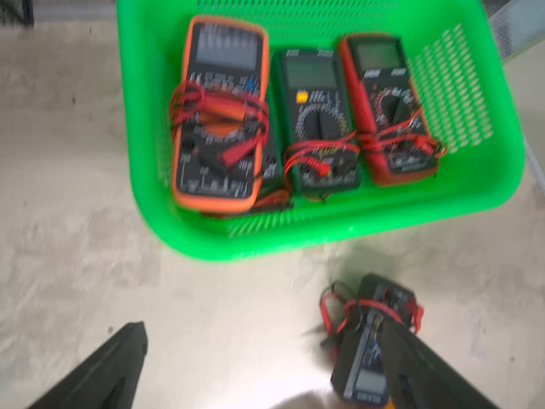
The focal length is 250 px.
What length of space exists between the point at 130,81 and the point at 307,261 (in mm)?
235

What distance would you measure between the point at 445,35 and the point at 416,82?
0.054 m

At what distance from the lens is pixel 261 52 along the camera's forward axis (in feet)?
0.738

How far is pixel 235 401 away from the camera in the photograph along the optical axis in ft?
0.840

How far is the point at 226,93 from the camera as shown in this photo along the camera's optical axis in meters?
0.209

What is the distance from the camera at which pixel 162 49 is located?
0.230 meters

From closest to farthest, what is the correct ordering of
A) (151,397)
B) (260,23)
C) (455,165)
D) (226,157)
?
(226,157), (151,397), (260,23), (455,165)

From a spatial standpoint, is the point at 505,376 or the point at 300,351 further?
the point at 505,376

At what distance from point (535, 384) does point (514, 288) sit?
11.1cm

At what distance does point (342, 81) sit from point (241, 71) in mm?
140

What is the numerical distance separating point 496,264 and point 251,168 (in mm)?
365

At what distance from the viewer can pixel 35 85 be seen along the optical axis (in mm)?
254

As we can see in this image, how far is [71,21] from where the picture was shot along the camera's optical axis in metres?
0.272

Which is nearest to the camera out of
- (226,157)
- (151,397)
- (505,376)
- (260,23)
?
(226,157)

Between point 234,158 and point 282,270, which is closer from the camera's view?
point 234,158

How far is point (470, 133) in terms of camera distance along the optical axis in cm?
28.8

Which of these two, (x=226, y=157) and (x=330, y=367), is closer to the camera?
(x=226, y=157)

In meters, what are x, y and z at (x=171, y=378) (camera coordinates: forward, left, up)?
(0.246, 0.099, -0.159)

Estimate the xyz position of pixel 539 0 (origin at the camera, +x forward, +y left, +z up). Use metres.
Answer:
(0.328, -0.355, 0.254)

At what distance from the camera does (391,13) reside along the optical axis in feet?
0.983

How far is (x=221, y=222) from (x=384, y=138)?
0.671 feet

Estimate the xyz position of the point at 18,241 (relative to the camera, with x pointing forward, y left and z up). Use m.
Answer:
(0.233, 0.244, -0.033)

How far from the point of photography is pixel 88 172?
254 mm
